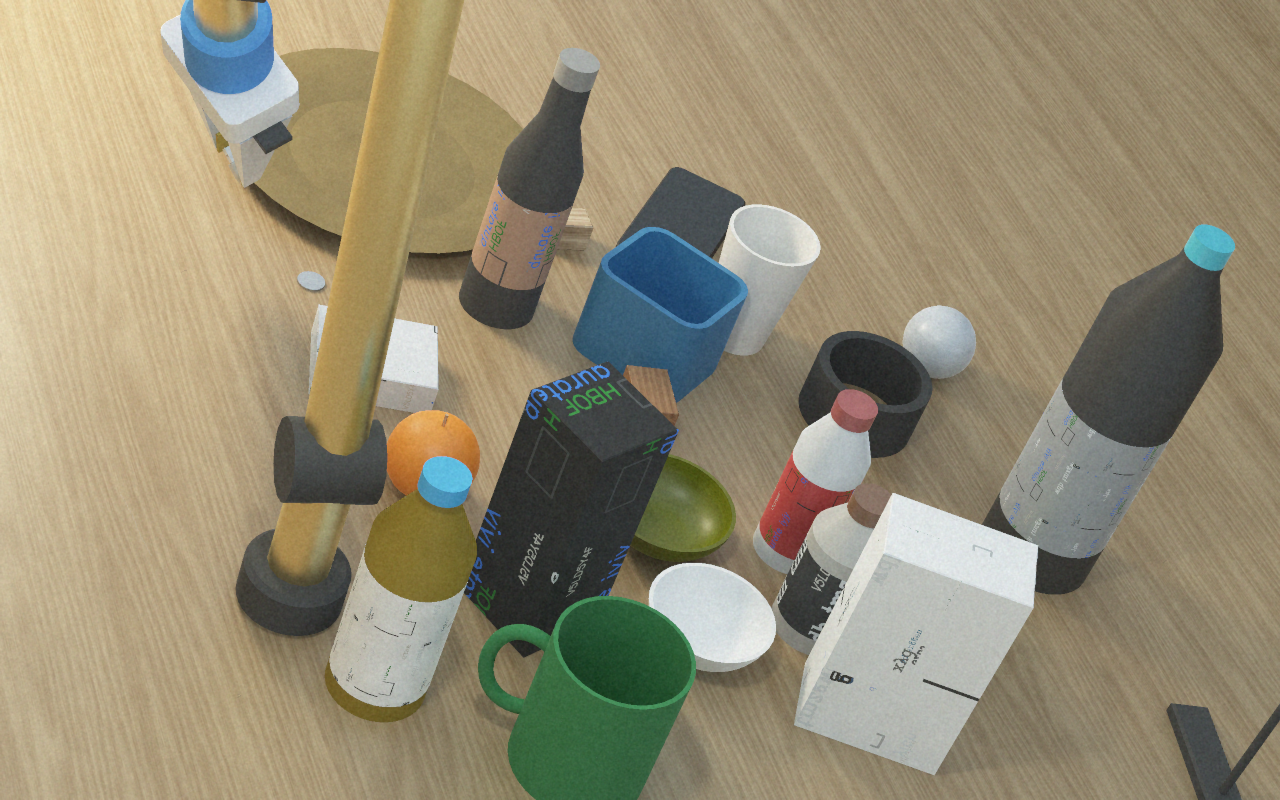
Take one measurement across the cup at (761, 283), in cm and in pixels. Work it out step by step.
Actual span ≈ 6.3 cm
Opposite edges: (720, 258), (789, 301)
Span in pixels = √((789 - 720)² + (301 - 258)²) = 81 px
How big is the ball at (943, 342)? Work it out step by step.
Actual span ≈ 5.7 cm
Opposite edges: (918, 313), (965, 367)
Span in pixels = √((965 - 918)² + (367 - 313)²) = 72 px
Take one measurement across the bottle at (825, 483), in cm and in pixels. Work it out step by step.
Actual span ≈ 5.0 cm
Opposite edges: (786, 464), (850, 496)
Span in pixels = √((850 - 786)² + (496 - 464)²) = 72 px
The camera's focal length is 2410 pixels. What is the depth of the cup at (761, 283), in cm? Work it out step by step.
Distance = focal length × actual span / span in pixels = 2410 × 6.3 / 81 = 187.4 cm
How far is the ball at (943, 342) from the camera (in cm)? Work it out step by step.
Distance = focal length × actual span / span in pixels = 2410 × 5.7 / 72 = 190.8 cm
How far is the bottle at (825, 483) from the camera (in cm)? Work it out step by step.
Distance = focal length × actual span / span in pixels = 2410 × 5.0 / 72 = 167.4 cm
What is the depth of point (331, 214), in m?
1.85
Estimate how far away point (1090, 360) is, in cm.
168.9
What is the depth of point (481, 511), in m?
1.68
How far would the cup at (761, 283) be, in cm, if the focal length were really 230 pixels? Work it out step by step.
Distance = focal length × actual span / span in pixels = 230 × 6.3 / 81 = 17.9 cm
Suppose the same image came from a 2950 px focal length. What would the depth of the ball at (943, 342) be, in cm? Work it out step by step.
Distance = focal length × actual span / span in pixels = 2950 × 5.7 / 72 = 233.5 cm
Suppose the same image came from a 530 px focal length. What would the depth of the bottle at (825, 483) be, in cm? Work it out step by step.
Distance = focal length × actual span / span in pixels = 530 × 5.0 / 72 = 36.8 cm
